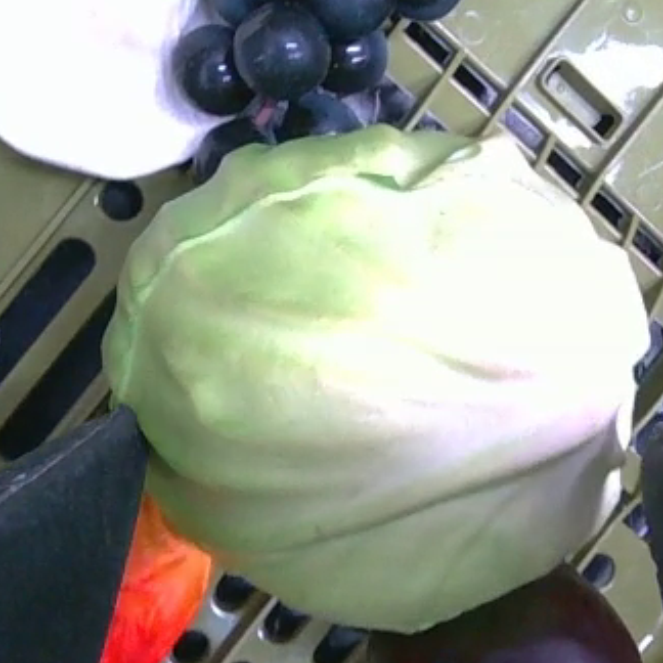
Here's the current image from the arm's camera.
estimated width of the pale-green cabbage	82 millimeters
the pale-green cabbage camera range	129 millimeters
